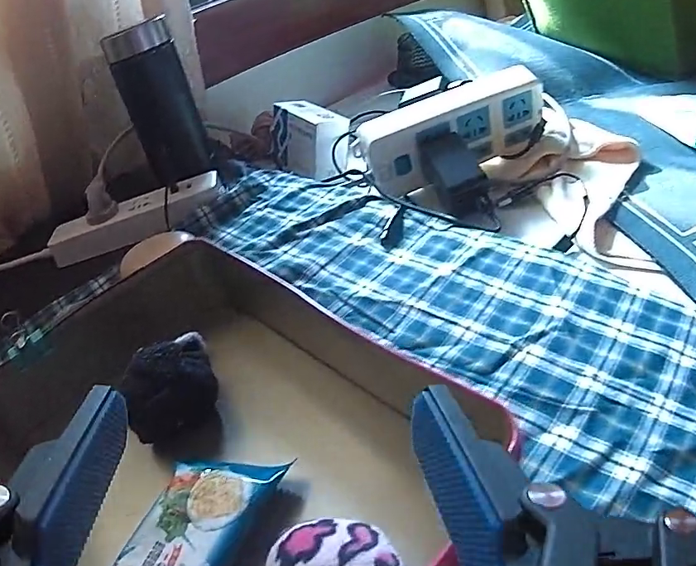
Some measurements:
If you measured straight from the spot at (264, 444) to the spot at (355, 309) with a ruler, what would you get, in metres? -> 0.105
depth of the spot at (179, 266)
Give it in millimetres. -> 312
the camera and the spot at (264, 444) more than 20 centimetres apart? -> yes
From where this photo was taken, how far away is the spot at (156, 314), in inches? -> 12.3
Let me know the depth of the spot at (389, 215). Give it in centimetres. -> 38.9
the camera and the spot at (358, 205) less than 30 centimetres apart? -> no
